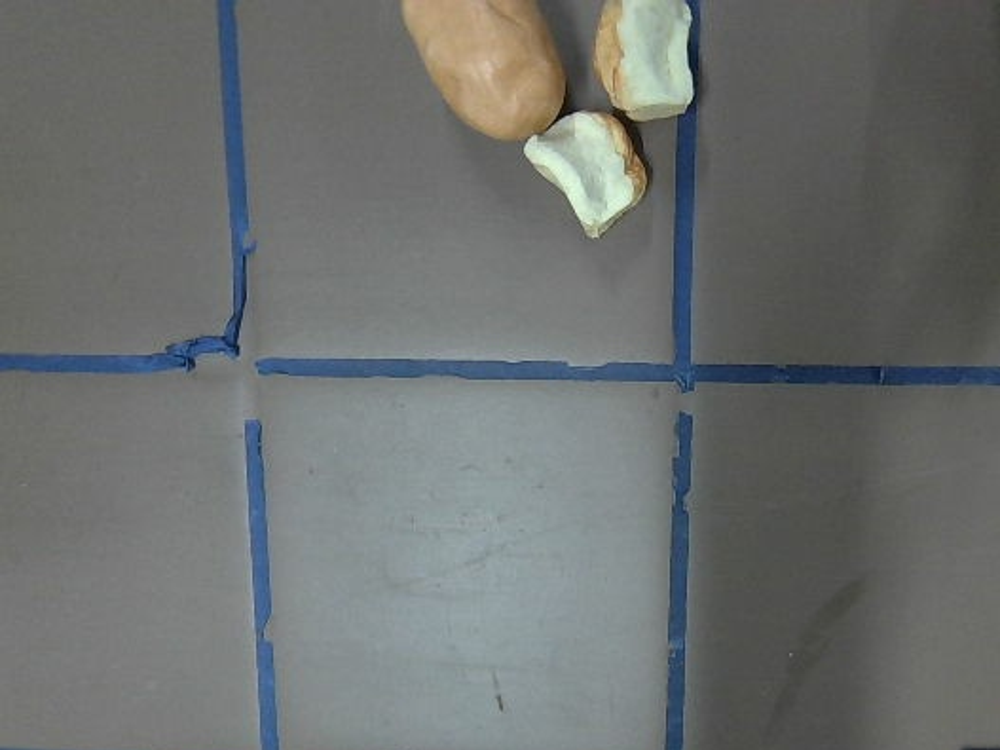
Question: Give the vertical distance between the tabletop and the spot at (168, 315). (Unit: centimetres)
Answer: 0.0

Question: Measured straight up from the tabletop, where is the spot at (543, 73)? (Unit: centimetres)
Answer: 5.2

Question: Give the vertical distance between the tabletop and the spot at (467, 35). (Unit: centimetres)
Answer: 6.2

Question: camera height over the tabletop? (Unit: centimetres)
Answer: 48.1

